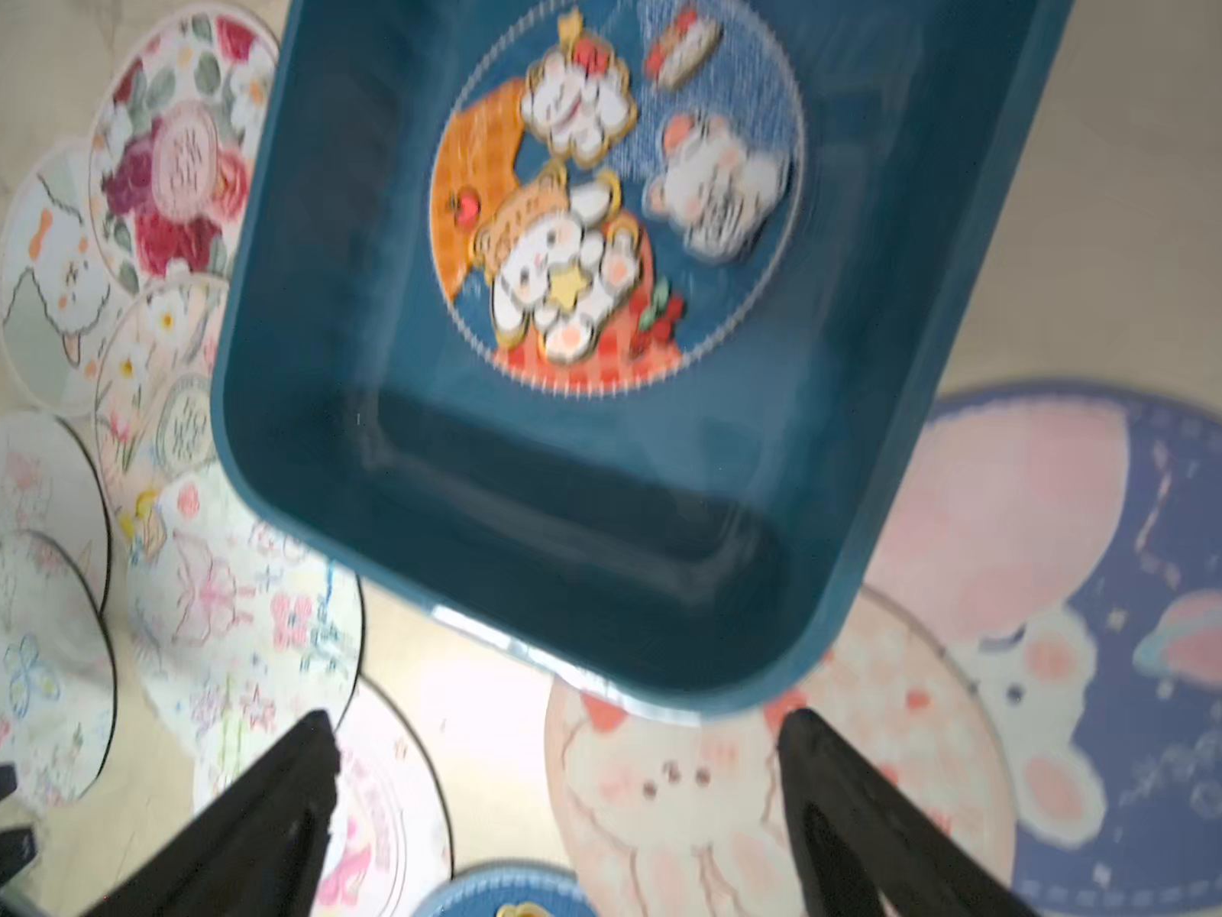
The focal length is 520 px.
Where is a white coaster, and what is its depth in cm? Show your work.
Pixel: (35, 657)
Opposite edges: (1, 536), (71, 801)
Apparent size = sqrt((71 - 1)**2 + (801 - 536)**2) = 274 px
Actual size ~ 18.9 cm
Depth = focal length * actual size / apparent size = 520 * 18.9 / 274 = 35.9 cm
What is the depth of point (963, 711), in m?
0.196
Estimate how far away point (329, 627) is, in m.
0.291
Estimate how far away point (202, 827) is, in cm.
6.8
